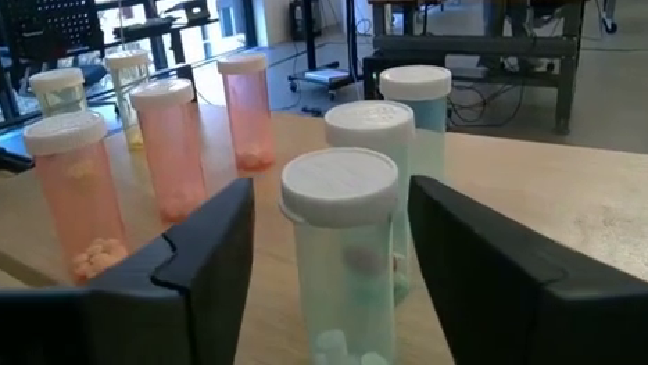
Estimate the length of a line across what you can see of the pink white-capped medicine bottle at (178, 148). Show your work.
Physical size ≈ 2.4 cm
Endpoints: (146, 156), (200, 143)
Size in pixels = √((200 - 146)² + (156 - 143)²) = 56 px
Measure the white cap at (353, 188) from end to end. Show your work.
Physical size ≈ 2.6 cm
Endpoints: (282, 188), (397, 188)
Size in pixels = 397 - 282 = 115 px
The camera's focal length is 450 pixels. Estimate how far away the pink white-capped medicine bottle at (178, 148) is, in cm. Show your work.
Distance from the camera = focal length · physical size / size in pixels = 450 · 2.4 / 56 = 19.3 cm
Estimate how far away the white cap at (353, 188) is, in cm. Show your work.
Distance from the camera = focal length · physical size / size in pixels = 450 · 2.6 / 115 = 10.2 cm
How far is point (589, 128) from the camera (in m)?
2.62
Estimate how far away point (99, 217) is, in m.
0.17
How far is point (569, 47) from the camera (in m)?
2.50
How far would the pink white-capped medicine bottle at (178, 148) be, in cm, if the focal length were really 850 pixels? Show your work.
Distance from the camera = focal length · physical size / size in pixels = 850 · 2.4 / 56 = 36.4 cm
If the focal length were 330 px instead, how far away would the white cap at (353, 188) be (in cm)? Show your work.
Distance from the camera = focal length · physical size / size in pixels = 330 · 2.6 / 115 = 7.5 cm
